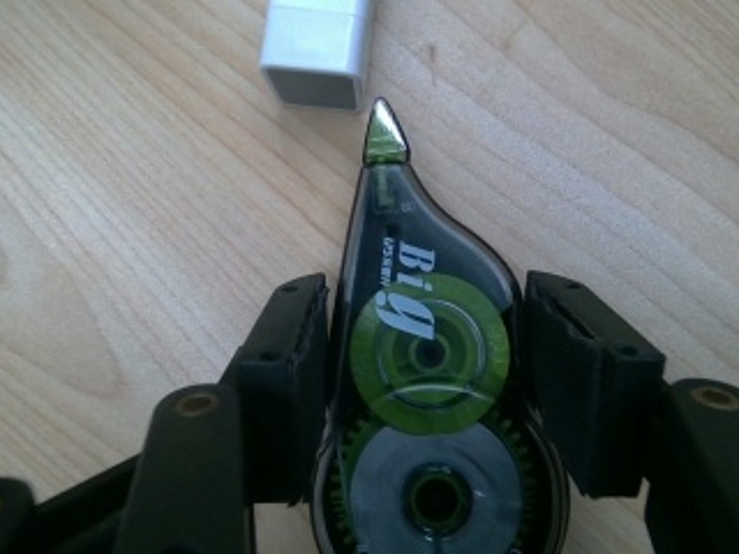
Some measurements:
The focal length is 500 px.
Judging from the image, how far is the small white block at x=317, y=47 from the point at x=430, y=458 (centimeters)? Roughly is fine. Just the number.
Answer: 8
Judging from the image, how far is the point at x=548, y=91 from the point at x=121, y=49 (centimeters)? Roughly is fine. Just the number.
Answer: 10
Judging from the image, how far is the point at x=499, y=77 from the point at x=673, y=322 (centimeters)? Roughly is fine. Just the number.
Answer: 7
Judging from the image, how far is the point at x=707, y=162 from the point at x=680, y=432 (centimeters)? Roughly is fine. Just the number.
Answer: 8
